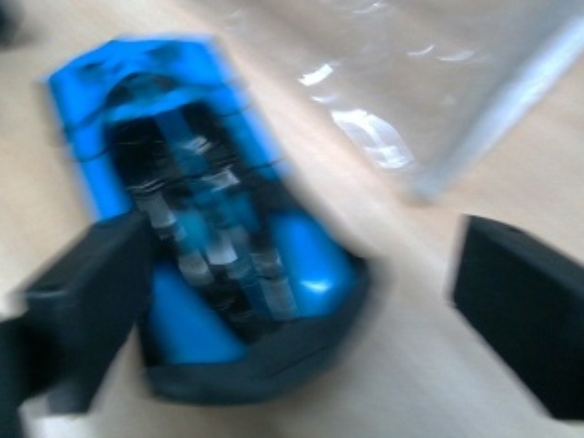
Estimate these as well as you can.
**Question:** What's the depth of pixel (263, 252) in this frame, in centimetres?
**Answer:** 11.5

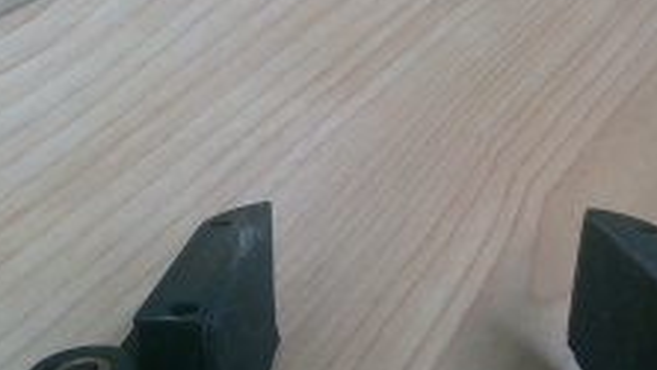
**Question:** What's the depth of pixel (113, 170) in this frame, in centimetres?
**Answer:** 12.4

